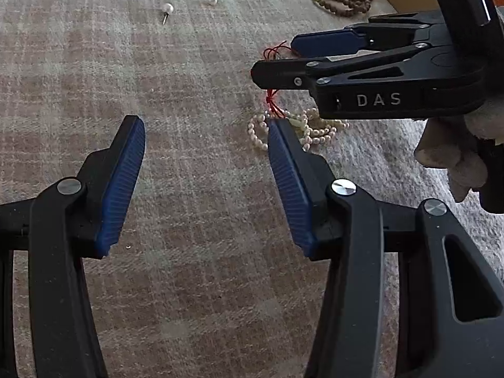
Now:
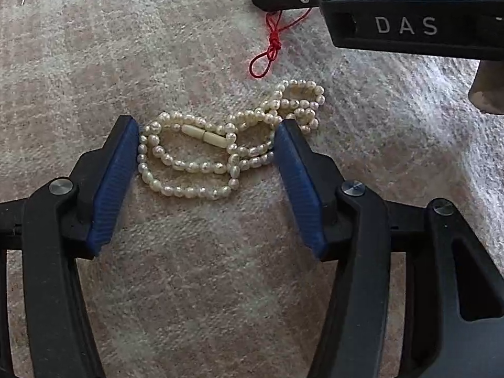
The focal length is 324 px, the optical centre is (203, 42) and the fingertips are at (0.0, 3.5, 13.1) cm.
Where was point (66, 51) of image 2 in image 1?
[202, 61]
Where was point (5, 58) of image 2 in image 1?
[158, 58]
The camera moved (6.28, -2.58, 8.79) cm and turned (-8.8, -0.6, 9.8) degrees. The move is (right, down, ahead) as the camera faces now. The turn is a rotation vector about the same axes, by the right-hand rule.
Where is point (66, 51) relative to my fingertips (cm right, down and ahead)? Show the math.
Same point in image 1: (202, 61)
Lens distortion: small
With the camera's turn undone = (202, 61) rotated by (8.8, 0.6, -9.8) degrees = (204, 11)
Shift in x = 204 - 66 = 138 px
Pixels from centre = 204 - 203 = 1 px
Depth = (focal length * move right - pixels from centre * move ahead) / shift = (324 * 6.28 - 1 * 8.79) / 138 = (2034.72 - 8.79) / 138 = 2025.93 / 138 = 14.7 cm
Right of the camera ~ -6.6 cm
Down from the camera ~ 0.4 cm
Offset = (right, down, depth) - fingertips = (-6.6, 0.4, 14.7) - (0.0, 3.5, 13.1) = (-6.6, -3.1, 1.6) cm
Between the fingers? no
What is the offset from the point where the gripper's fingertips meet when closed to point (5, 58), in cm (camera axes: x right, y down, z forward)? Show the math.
Same point in image 1: (158, 58)
Lens distortion: too large to triangulate
Estimated depth ~ 12.9 cm
Right of the camera ~ -9.1 cm
Down from the camera ~ 0.7 cm
Offset = (right, down, depth) - fingertips = (-9.1, 0.7, 12.9) - (0.0, 3.5, 13.1) = (-9.1, -2.8, -0.2) cm
Between the fingers? no
